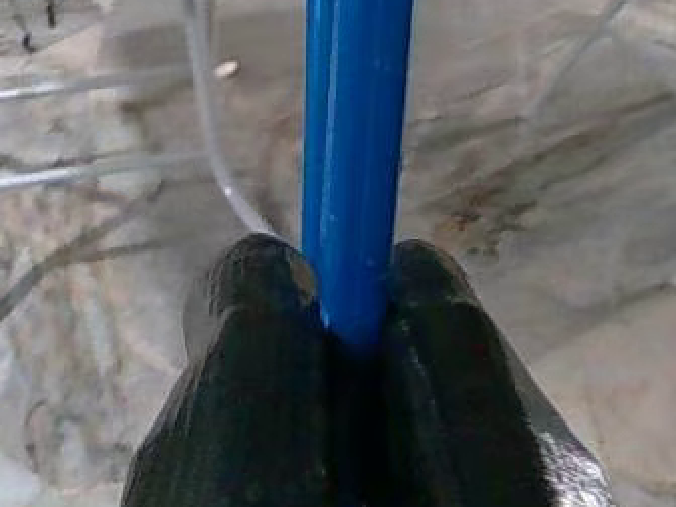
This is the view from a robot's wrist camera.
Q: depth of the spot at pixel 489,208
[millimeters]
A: about 1209 millimeters
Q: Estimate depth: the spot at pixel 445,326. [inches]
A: about 3.1 inches
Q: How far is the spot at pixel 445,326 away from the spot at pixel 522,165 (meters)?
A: about 1.238 meters
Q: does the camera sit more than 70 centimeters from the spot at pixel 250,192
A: yes
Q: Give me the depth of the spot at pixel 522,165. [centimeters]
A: about 127.9 centimeters
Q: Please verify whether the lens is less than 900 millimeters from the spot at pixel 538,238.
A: no
